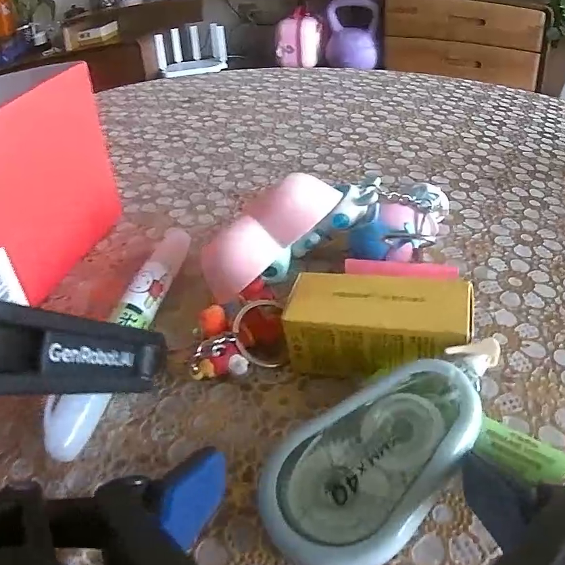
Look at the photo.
<question>In the picture, if the green tube slid a little to the right, would the sideways gap between the green tube and the blue-and-pink keychain toy widen?</question>
<answer>yes</answer>
<question>To move the yellow box at (382, 321) toward the middle of the image, do I slide it right or left?</question>
<answer>left</answer>
<question>If someone viewed this photo upside down, would the pale green correction tape dispenser look higher than the blue-and-pink keychain toy to them?</question>
<answer>yes</answer>
<question>Which border of the image, left or right, is nearer to the green tube?</question>
<answer>right</answer>
<question>In a depth visualization where nearer surfaces are drawn brighter, which would appear brighter, the blue-and-pink keychain toy or the pale green correction tape dispenser?</question>
<answer>the pale green correction tape dispenser</answer>
<question>To move the pale green correction tape dispenser off the picture by the shortest route, should it be slid left or right?</question>
<answer>right</answer>
